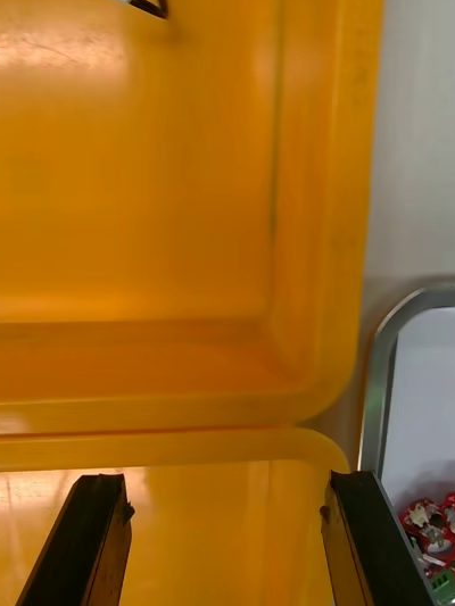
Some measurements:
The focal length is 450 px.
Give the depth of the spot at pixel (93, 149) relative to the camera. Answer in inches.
7.9
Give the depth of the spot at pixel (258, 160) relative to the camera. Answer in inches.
8.2
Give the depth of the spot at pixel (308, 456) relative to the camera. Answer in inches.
7.4
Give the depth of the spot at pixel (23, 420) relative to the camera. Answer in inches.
6.7
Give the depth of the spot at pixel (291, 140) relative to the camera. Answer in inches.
7.5
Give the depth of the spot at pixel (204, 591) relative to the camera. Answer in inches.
11.6
